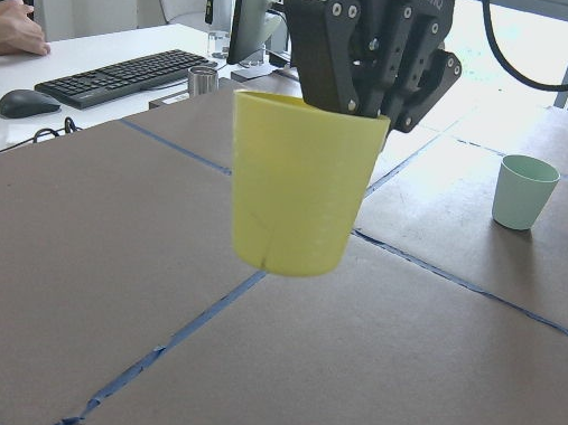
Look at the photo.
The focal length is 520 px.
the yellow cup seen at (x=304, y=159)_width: 6.9 cm.
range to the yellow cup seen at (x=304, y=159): 25.5 cm.
